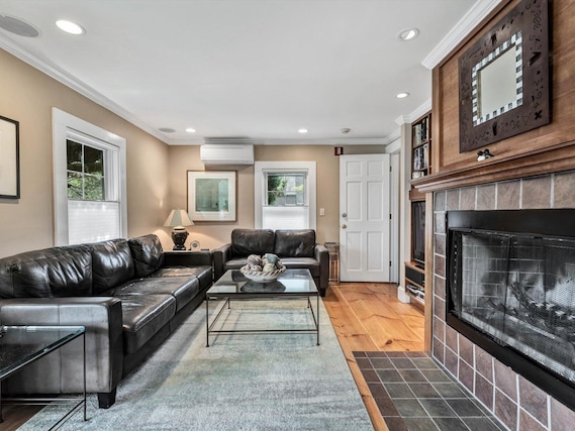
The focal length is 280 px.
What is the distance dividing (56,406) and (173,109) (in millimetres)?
2862

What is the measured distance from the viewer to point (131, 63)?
227 centimetres

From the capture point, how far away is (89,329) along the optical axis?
160 cm

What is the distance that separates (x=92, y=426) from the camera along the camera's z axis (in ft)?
4.88

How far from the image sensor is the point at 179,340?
246cm

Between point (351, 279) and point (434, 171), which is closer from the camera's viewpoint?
point (434, 171)

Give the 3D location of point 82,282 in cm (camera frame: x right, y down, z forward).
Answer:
(-162, 53, 225)

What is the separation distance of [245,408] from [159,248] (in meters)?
2.40

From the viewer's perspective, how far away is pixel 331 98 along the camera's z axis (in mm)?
2963

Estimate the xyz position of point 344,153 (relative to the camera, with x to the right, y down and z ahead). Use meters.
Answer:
(0.94, -1.02, 4.64)

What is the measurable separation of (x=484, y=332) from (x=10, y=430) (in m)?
2.59

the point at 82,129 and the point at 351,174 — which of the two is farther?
the point at 351,174

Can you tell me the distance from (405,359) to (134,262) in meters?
2.80

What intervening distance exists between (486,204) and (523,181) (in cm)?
27

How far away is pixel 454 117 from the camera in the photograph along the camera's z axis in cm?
196

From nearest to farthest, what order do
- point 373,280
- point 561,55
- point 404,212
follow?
point 561,55 < point 404,212 < point 373,280

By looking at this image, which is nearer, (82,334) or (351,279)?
(82,334)

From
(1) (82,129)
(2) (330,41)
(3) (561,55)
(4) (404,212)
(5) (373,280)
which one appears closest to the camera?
(3) (561,55)

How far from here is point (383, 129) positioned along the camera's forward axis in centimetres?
410

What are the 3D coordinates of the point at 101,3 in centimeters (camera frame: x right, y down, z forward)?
(-106, -121, 162)

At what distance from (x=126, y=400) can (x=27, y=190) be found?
1.73m

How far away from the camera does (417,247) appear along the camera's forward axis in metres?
3.51

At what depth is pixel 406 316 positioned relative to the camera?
307 centimetres
